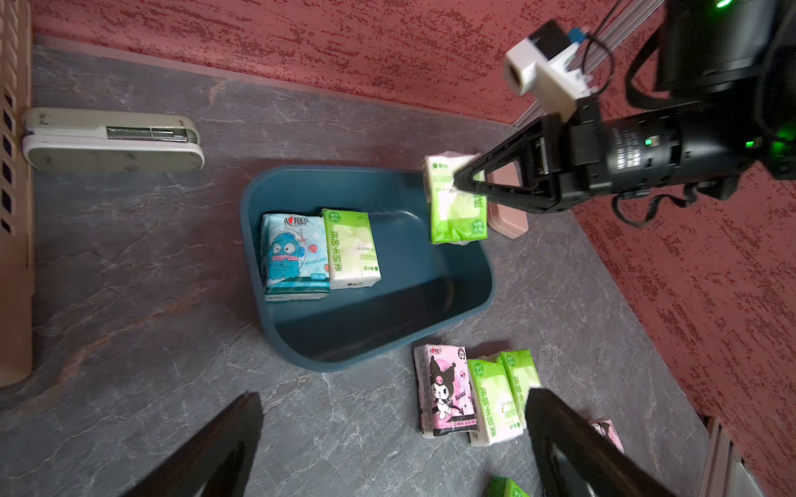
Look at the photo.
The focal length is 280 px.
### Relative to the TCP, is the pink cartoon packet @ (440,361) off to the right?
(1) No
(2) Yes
(2) Yes

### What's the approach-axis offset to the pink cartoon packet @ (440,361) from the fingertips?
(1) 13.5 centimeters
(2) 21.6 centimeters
(1) 13.5 centimeters

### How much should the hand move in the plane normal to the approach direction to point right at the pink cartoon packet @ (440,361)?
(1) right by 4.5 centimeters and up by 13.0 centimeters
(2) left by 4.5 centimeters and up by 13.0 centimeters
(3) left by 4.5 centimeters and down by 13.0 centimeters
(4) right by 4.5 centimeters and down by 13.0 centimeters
(4) right by 4.5 centimeters and down by 13.0 centimeters

